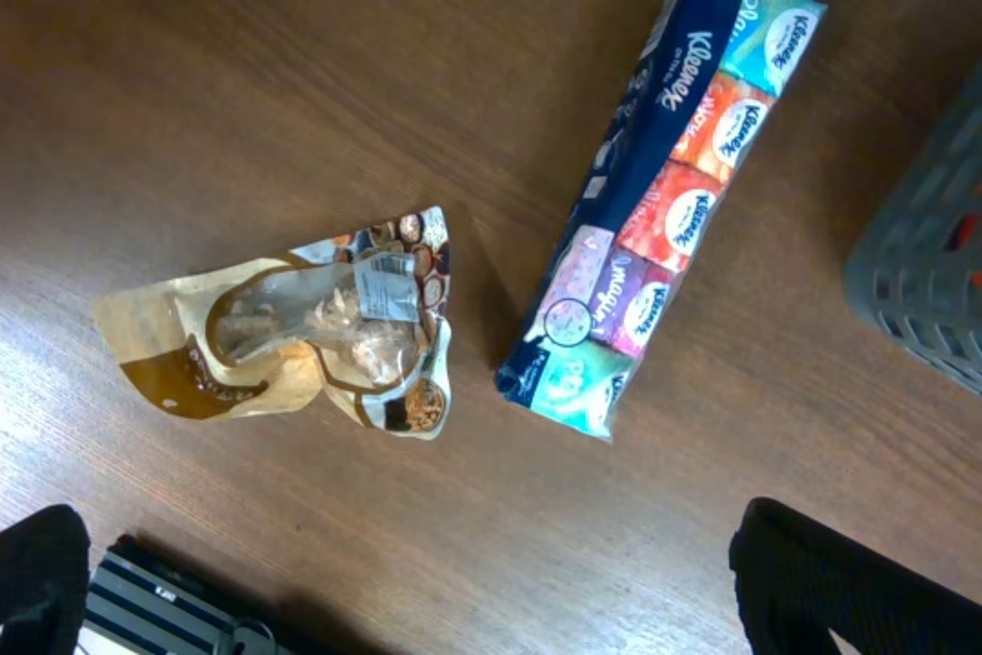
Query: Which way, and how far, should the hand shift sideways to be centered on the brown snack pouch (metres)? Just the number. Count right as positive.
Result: -0.075
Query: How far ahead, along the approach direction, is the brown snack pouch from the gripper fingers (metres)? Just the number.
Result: 0.252
